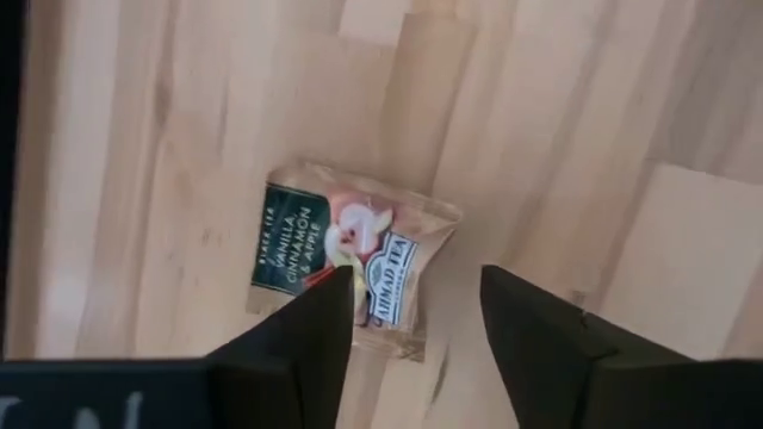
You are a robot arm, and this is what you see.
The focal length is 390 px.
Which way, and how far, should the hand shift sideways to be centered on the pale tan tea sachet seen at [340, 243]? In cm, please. 2.7 to the left
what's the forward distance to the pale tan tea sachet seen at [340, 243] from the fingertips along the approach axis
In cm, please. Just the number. 3.6
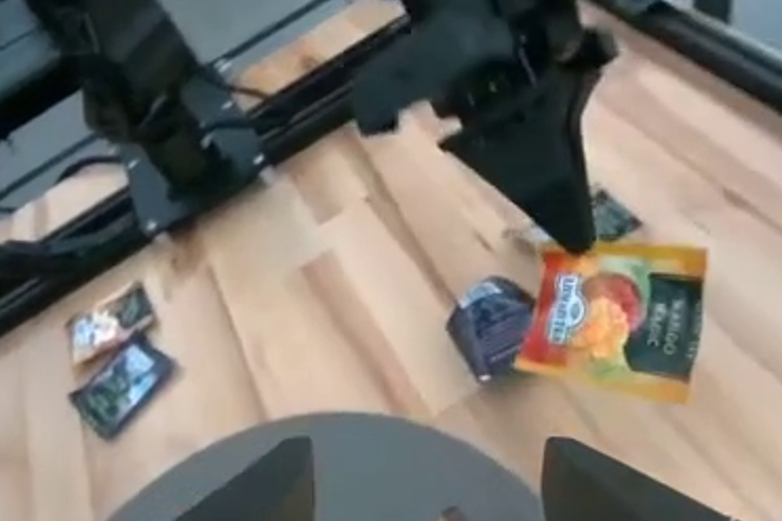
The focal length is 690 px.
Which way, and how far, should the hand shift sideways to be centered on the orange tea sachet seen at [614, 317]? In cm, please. 9.6 to the right
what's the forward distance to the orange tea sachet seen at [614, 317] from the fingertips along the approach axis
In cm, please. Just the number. 19.1
